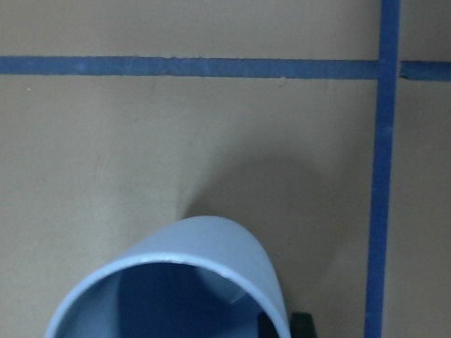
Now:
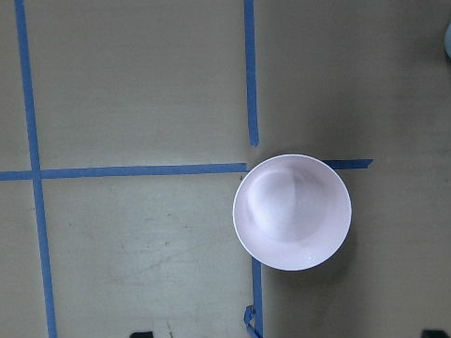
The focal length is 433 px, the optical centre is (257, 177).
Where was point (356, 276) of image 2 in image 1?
out of view
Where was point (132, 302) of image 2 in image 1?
out of view
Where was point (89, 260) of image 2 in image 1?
out of view
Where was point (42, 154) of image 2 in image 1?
out of view
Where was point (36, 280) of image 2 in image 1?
out of view
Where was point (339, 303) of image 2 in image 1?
out of view
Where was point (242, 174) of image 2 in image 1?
out of view
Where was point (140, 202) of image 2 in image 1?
out of view
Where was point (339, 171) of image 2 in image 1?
out of view
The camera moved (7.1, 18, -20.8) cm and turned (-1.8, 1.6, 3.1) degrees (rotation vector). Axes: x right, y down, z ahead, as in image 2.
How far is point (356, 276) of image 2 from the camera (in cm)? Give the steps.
Match in image 1: out of view, so can't triangulate
Depth by eye: about 49.0 cm
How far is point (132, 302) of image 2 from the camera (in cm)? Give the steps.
Match in image 1: out of view, so can't triangulate
Depth by eye: about 49.6 cm
